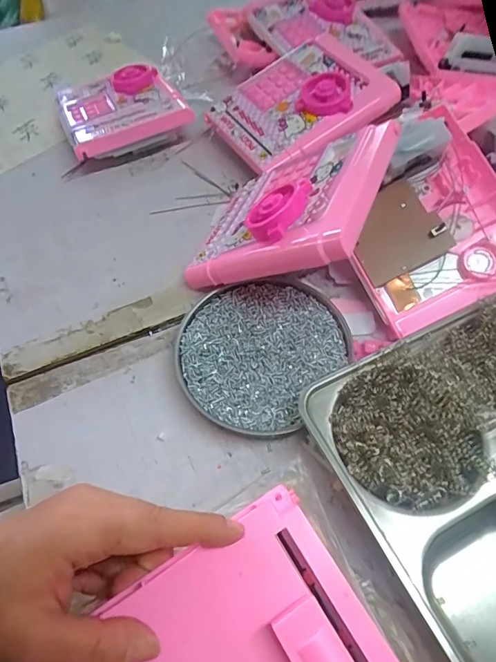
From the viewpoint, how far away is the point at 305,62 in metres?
0.478

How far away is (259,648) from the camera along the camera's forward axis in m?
0.215

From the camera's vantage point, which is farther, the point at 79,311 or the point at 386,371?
the point at 79,311

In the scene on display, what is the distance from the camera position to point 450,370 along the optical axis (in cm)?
30.9

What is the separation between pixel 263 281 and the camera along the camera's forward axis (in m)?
0.383

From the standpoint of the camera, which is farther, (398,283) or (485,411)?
(398,283)

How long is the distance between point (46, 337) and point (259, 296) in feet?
0.606

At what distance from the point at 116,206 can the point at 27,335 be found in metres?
0.164

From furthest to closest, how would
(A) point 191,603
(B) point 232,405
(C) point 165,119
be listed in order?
1. (C) point 165,119
2. (B) point 232,405
3. (A) point 191,603

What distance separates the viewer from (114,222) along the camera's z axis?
450 mm

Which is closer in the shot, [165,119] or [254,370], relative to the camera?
[254,370]

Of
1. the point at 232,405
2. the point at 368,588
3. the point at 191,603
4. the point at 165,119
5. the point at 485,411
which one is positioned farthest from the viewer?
the point at 165,119

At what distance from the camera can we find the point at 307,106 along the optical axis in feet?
1.443

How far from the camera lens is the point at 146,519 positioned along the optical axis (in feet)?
0.723

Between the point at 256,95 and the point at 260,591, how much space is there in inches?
17.99

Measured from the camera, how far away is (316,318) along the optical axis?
0.365m

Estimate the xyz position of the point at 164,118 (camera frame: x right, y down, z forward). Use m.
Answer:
(-0.087, -0.222, 0.467)

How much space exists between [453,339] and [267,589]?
0.210m

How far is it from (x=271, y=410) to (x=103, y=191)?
0.303m

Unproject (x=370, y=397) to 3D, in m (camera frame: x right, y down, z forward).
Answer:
(0.084, 0.046, 0.307)

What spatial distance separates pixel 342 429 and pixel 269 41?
0.487 m

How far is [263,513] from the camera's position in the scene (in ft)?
0.807

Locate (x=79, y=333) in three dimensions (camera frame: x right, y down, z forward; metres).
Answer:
(-0.144, 0.002, 0.382)
